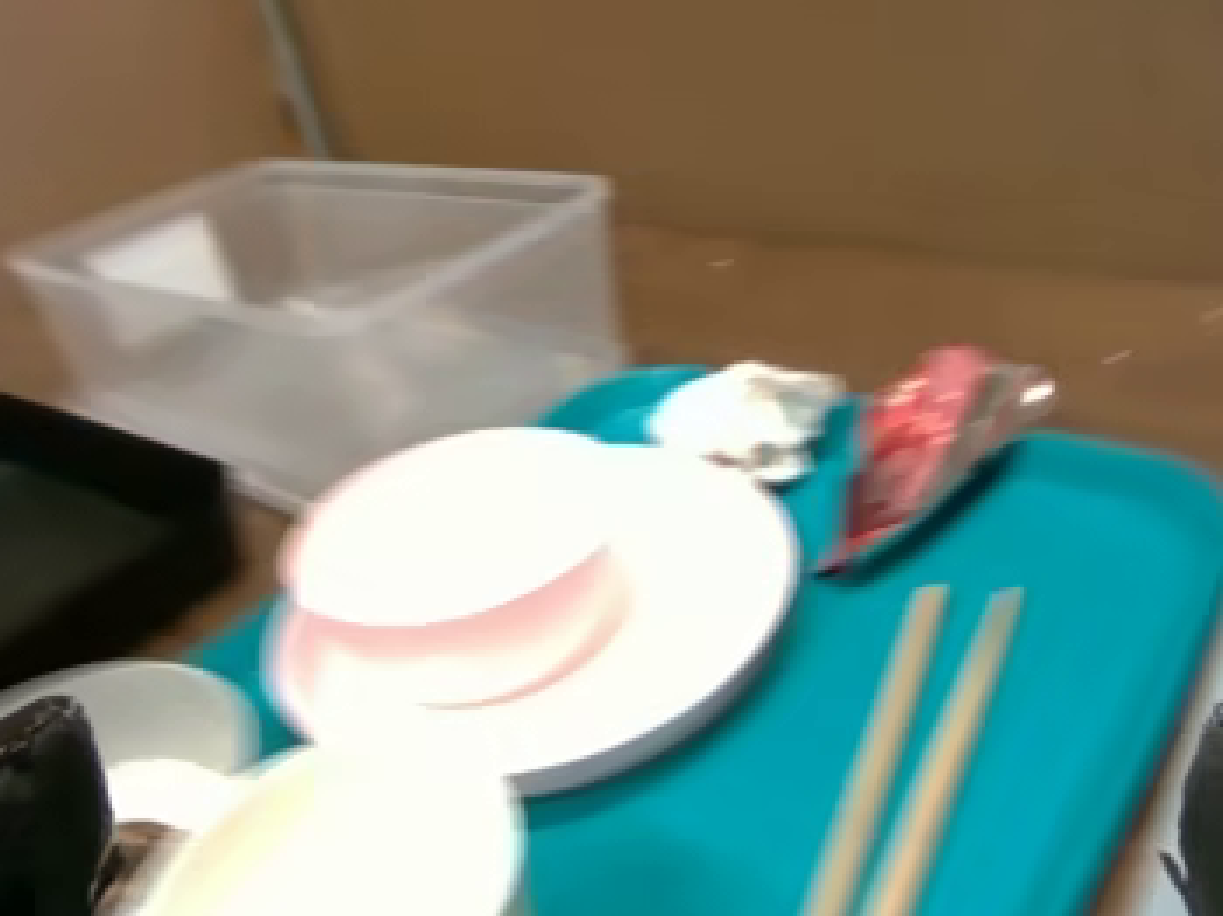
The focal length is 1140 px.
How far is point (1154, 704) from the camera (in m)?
0.32
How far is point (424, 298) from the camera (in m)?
0.47
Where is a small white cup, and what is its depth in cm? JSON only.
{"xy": [351, 879], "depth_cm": 22.4}
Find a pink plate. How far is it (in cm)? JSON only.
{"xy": [700, 529], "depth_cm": 42.1}
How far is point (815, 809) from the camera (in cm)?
31.9
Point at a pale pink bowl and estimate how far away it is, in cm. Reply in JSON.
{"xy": [445, 561], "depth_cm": 37.8}
